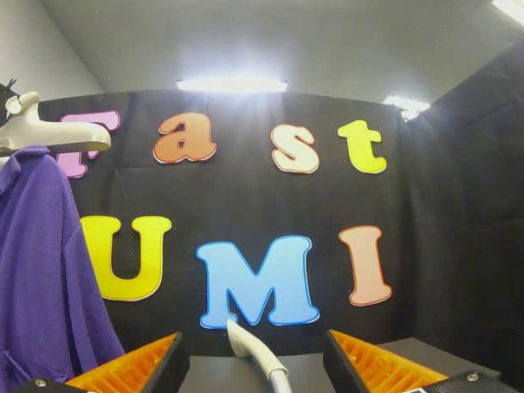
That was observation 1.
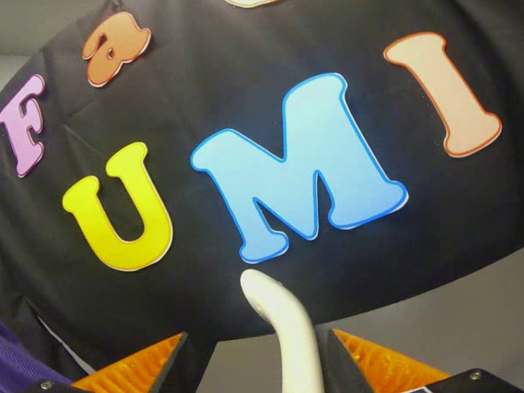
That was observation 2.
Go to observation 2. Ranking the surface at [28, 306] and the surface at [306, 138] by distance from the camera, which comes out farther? The surface at [28, 306].
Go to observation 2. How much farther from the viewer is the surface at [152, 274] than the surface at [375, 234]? Roughly 4.1 inches.
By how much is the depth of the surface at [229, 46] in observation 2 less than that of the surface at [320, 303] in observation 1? 10.2 inches.
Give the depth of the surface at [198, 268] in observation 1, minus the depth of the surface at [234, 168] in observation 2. 9.5 inches.
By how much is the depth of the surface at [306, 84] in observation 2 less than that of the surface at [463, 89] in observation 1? 7.7 inches.
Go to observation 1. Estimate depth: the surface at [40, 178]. Roughly 12.1 inches.
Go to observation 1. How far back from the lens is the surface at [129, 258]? Roughly 31.2 inches.
